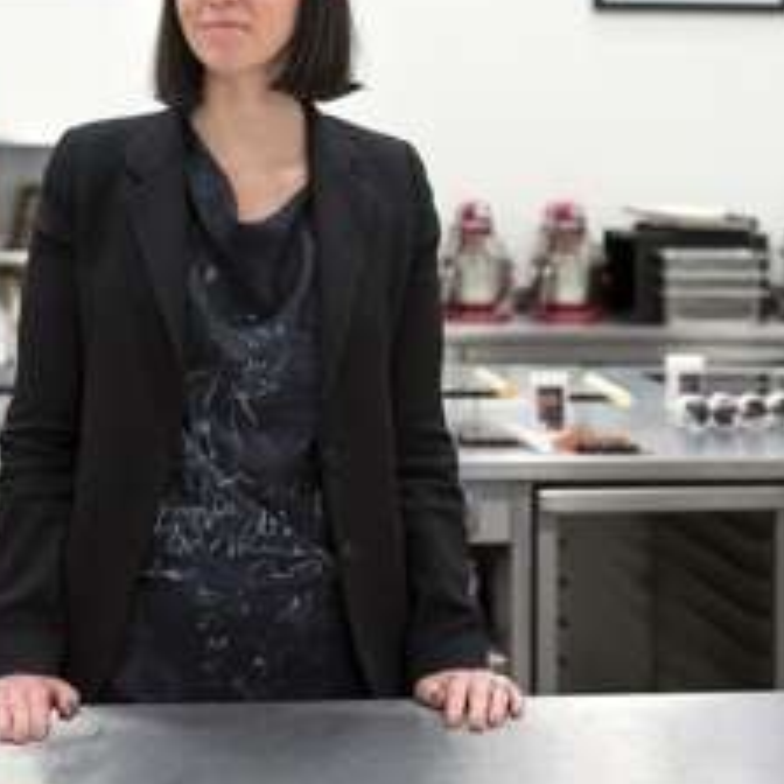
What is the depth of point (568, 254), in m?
5.26
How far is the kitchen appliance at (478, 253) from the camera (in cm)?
519.9
